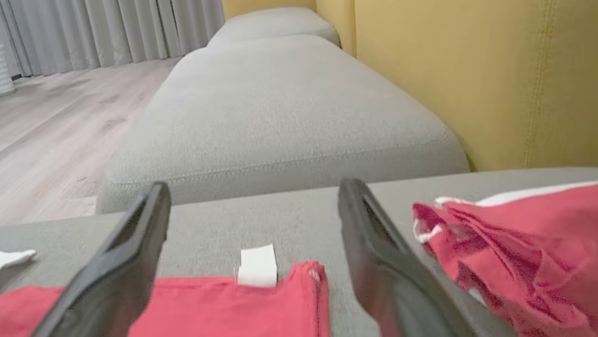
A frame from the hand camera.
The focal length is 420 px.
[request] Estimate how far the spot at (9, 44) lies from the spot at (575, 306) in the physical scene.
[reply] 4.36 m or so.
[request] Tell me the distance from the viewpoint to the spot at (494, 65).
[reply] The depth is 0.59 m.
[request] What's the depth to the spot at (575, 306)?
[reply] 0.19 m, roughly.
[request] How far from the camera would you say the spot at (86, 110) is?
[reply] About 2.23 m.
[request] So how far away from us is the spot at (176, 56) in this picture?
[reply] The spot at (176, 56) sits about 3.59 m away.
[request] Which is the more faraway one, the spot at (9, 44) or the spot at (94, 272)?
[reply] The spot at (9, 44) is the more distant one.
[request] What's the z-distance of the spot at (95, 62) from the camera?
[reply] 3.56 m, roughly.
[request] Please determine how far apart the spot at (86, 110) and the spot at (94, 272) are.
[reply] The distance is about 2.46 m.
